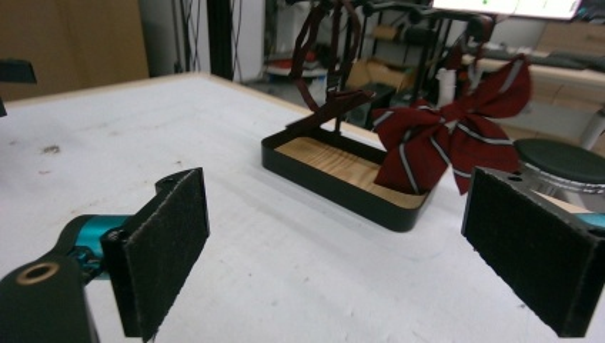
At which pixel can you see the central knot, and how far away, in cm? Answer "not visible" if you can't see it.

<448, 135>, 28 cm

